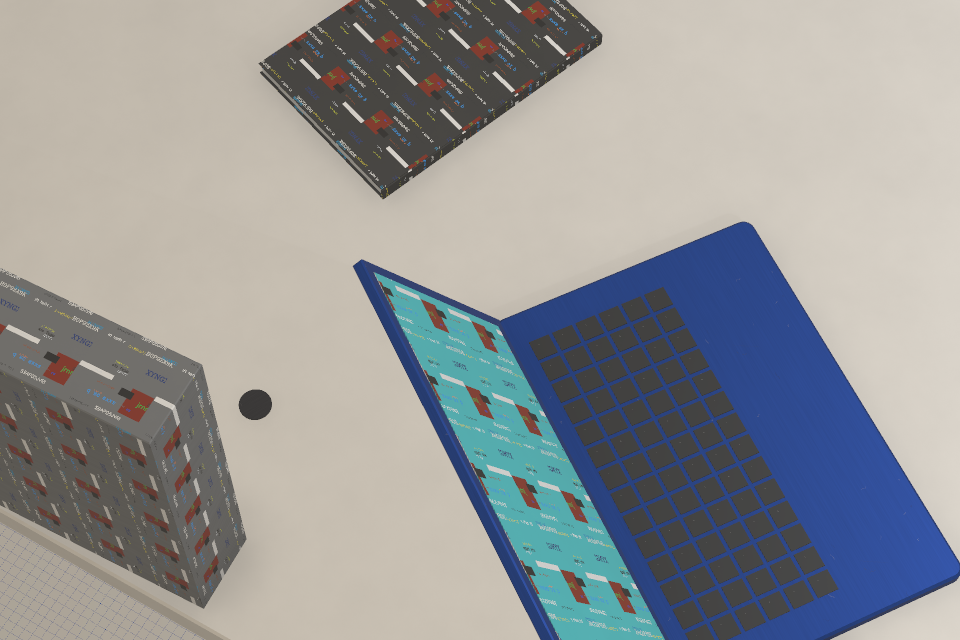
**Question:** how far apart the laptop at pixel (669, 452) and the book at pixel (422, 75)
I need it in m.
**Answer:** 0.37

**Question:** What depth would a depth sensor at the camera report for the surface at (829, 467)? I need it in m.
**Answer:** 1.47

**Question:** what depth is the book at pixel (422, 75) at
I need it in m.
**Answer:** 1.63

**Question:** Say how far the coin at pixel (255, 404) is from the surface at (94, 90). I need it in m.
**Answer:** 0.31

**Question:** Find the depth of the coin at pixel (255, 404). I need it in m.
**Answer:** 1.50

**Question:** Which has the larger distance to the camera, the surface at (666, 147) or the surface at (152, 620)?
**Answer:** surface at (152, 620)

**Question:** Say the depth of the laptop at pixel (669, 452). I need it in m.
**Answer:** 1.47

